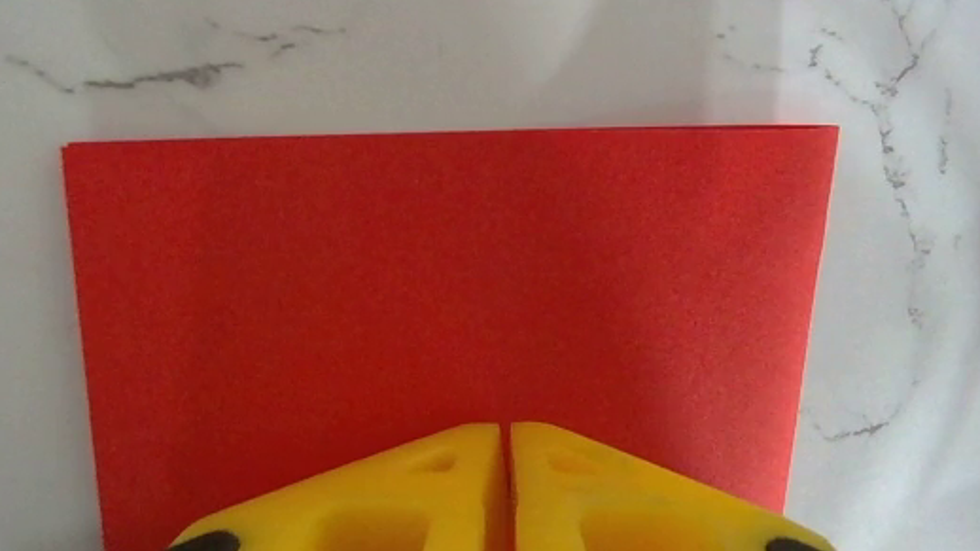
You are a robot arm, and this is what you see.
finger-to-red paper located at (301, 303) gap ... 1.4 in
